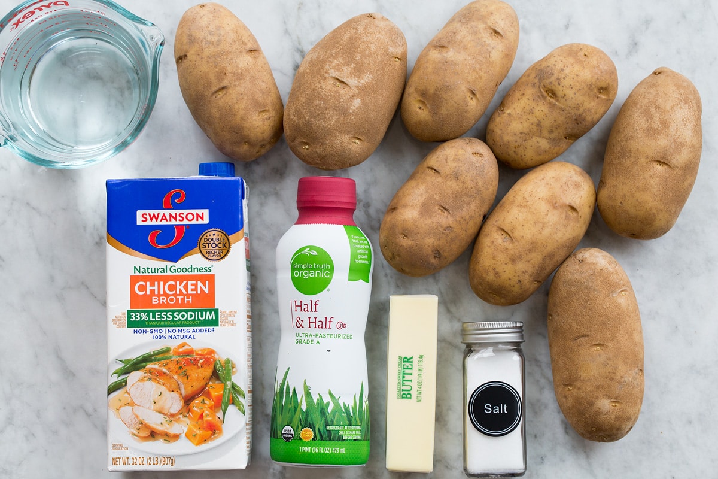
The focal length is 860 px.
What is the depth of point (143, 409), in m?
0.571
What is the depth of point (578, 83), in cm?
57.6
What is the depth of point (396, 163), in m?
0.628
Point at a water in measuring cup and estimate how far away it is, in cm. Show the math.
Position in the image: (81, 93)
Edge pixels: (28, 121), (134, 64)
Size in the image = sqrt((134 - 28)^2 + (121 - 64)^2) = 120 px
Real size ≈ 8.6 cm
Distance = focal length * real size / size in the image = 860 * 8.6 / 120 = 61.6 cm
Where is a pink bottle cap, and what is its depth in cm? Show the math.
Position in the image: (326, 193)
Edge pixels: (297, 191), (356, 193)
Size in the image = sqrt((356 - 297)^2 + (193 - 191)^2) = 59 px
Real size ≈ 4.0 cm
Distance = focal length * real size / size in the image = 860 * 4.0 / 59 = 58.3 cm
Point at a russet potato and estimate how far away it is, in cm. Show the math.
Position in the image: (596, 345)
Edge pixels: (586, 248), (604, 442)
Size in the image = sqrt((604 - 586)^2 + (442 - 248)^2) = 195 px
Real size ≈ 13.2 cm
Distance = focal length * real size / size in the image = 860 * 13.2 / 195 = 58.2 cm
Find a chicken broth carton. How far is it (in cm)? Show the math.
Position in the image: (179, 323)
Edge pixels: (177, 469), (179, 178)
Size in the image = sqrt((179 - 177)^2 + (469 - 178)^2) = 291 px
Real size ≈ 19.4 cm
Distance = focal length * real size / size in the image = 860 * 19.4 / 291 = 57.3 cm
